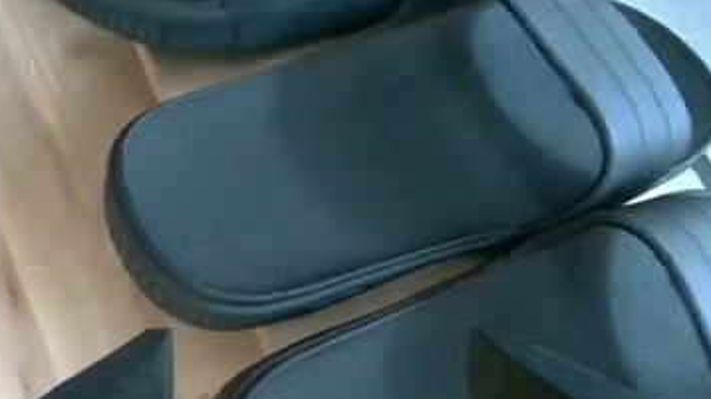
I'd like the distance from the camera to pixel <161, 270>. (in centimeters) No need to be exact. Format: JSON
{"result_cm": 17}
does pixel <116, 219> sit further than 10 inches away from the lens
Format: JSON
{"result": false}
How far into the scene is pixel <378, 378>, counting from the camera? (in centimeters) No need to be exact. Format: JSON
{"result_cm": 19}
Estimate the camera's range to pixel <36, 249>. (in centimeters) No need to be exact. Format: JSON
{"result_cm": 24}
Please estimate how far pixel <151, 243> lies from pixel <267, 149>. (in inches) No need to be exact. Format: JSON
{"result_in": 2}
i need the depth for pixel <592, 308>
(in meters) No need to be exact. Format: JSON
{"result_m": 0.22}
